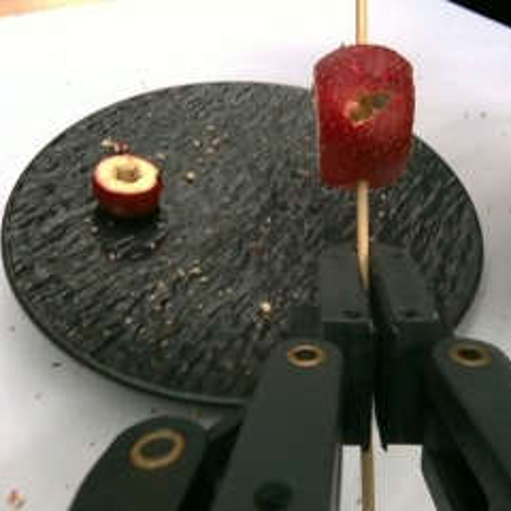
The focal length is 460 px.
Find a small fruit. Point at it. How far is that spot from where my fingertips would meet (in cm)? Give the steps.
Where the fingertips would meet: pixel (352, 286), depth: about 11.4 cm
Small fruit: pixel (126, 182), depth: about 21.0 cm
Ahead = object depth - fingertip depth = 21.0 - 11.4 = 9.6 cm
Right of the fingertips: about -9.5 cm
Down from the fingertips: about -4.1 cm
Straight-line distance = sqrt(ahead^2 + right^2 + down^2) = sqrt(9.6^2 + (-9.5)^2 + (-4.1)^2) = 14.1 cm
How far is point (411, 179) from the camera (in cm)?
24.5
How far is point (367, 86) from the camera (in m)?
0.089
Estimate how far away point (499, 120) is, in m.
0.339
